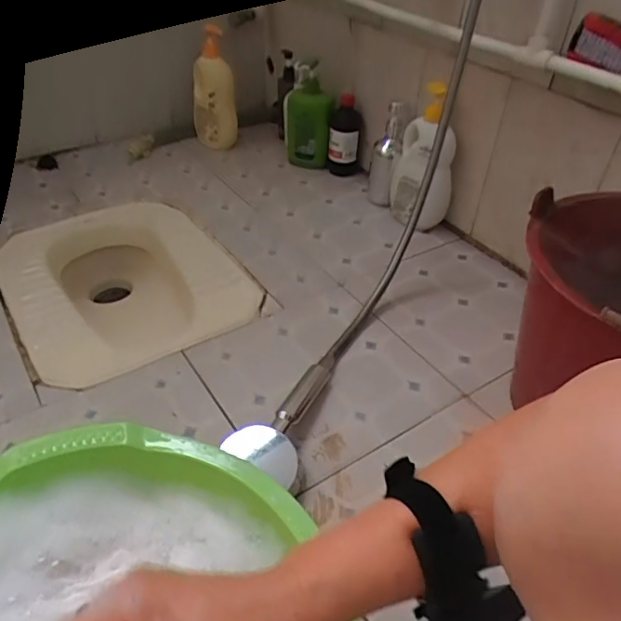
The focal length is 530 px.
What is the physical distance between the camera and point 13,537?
1.394 ft

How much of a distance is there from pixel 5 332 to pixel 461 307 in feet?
2.404

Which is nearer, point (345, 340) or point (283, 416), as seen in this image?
point (283, 416)

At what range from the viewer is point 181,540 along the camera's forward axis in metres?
0.454

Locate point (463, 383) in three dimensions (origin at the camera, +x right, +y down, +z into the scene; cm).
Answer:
(22.1, 10.5, 76.9)

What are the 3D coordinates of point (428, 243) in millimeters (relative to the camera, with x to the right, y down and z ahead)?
(226, -130, 1025)

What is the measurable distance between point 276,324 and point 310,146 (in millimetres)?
512

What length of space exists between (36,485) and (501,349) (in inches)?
26.00

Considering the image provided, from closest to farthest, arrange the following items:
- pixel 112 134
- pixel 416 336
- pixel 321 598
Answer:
1. pixel 321 598
2. pixel 416 336
3. pixel 112 134

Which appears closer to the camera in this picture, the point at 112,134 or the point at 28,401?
the point at 28,401

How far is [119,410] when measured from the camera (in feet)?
2.346

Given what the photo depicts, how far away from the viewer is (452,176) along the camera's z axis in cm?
99.3

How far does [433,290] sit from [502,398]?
9.66 inches

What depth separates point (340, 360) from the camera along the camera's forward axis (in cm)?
77.9

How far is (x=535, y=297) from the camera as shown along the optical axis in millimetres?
626

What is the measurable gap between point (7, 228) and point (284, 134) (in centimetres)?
66.2

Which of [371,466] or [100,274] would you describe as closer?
[371,466]

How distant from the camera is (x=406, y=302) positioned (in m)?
0.898

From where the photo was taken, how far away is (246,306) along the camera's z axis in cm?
89.7

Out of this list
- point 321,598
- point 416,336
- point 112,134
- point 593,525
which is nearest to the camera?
point 593,525

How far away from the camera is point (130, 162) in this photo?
4.028ft

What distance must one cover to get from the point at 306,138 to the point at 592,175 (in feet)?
1.910

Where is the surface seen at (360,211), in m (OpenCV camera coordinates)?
(0.103, -0.204, 1.101)
